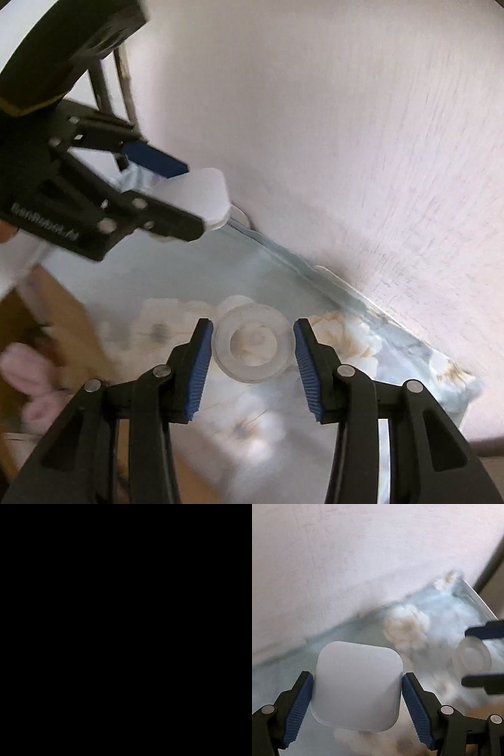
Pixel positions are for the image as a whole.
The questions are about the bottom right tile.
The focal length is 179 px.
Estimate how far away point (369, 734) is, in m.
0.249
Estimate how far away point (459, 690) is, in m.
0.272
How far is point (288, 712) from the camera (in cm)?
7.7
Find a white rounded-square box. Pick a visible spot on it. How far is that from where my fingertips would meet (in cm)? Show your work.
Where the fingertips would meet: pixel (357, 690), depth: about 13.1 cm
White rounded-square box: pixel (356, 684), depth: about 11.5 cm
Ahead = object depth - fingertip depth = 11.5 - 13.1 = -1.6 cm
Right of the fingertips: about 0.0 cm
Down from the fingertips: about -0.9 cm
Straight-line distance = sqrt(ahead^2 + right^2 + down^2) = sqrt((-1.6)^2 + 0.0^2 + (-0.9)^2) = 1.8 cm
